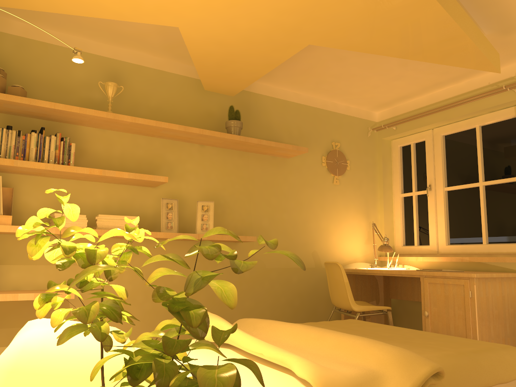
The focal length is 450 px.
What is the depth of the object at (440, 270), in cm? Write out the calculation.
Edge pixels: (416, 269), (464, 271)
Real size ≈ 38.9 cm
Apparent size = √((464 − 416)² + (271 − 269)²) = 48 px
Distance = focal length × real size / apparent size = 450 × 38.9 / 48 = 364.7 cm
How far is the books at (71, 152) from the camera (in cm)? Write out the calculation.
Edge pixels: (72, 142), (71, 165)
Real size ≈ 15.5 cm
Apparent size = √((72 − 71)² + (165 − 142)²) = 23 px
Distance = focal length × real size / apparent size = 450 × 15.5 / 23 = 303.3 cm
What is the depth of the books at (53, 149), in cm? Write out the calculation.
Edge pixels: (53, 135), (51, 163)
Real size ≈ 18.8 cm
Apparent size = √((53 − 51)² + (163 − 135)²) = 28 px
Distance = focal length × real size / apparent size = 450 × 18.8 / 28 = 302.1 cm
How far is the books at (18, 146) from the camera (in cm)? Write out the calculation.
Edge pixels: (19, 130), (16, 159)
Real size ≈ 19.1 cm
Apparent size = √((19 − 16)² + (159 − 130)²) = 29 px
Distance = focal length × real size / apparent size = 450 × 19.1 / 29 = 296.4 cm
